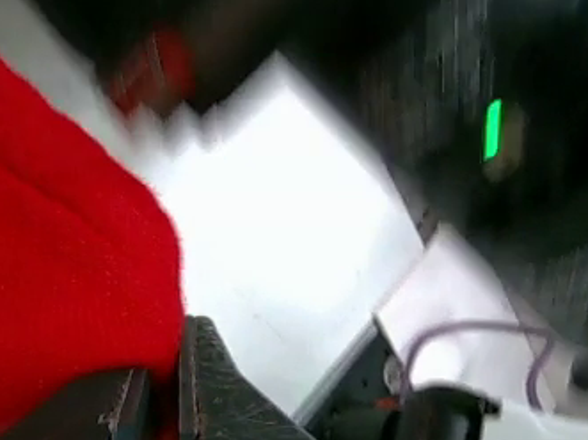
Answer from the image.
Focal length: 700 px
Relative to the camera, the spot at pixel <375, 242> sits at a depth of 62.8 centimetres.
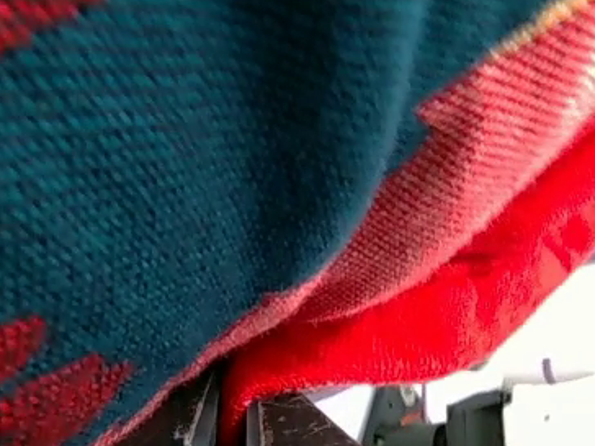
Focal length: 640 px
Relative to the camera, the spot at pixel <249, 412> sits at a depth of 9.8 centimetres.
